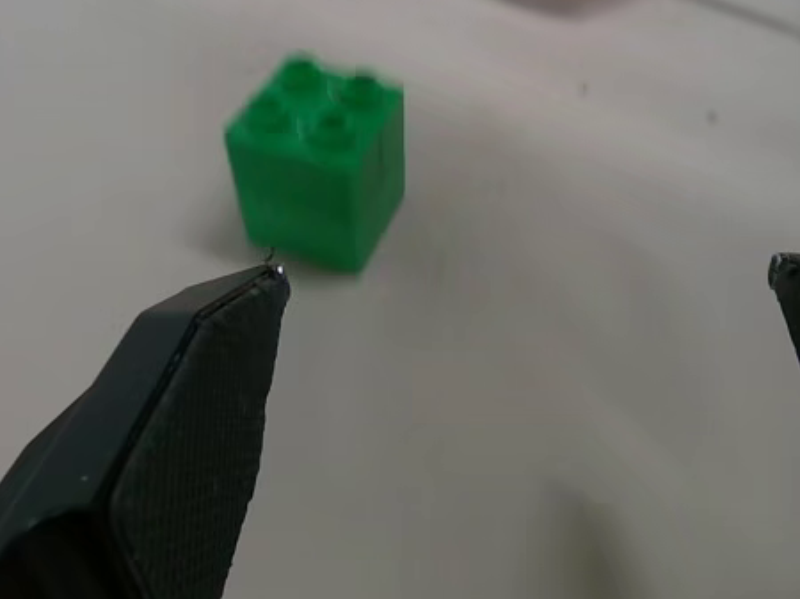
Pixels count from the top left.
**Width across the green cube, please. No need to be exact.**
~5 cm

